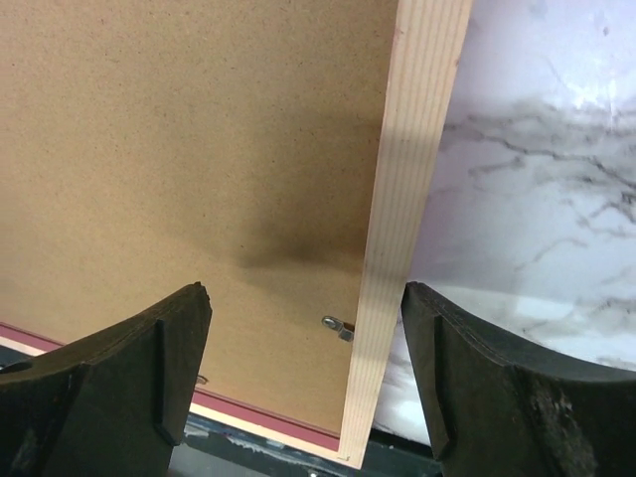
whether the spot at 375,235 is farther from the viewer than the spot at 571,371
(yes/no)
Yes.
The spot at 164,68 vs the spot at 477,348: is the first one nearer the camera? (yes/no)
No.
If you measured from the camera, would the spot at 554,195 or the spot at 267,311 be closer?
The spot at 554,195.
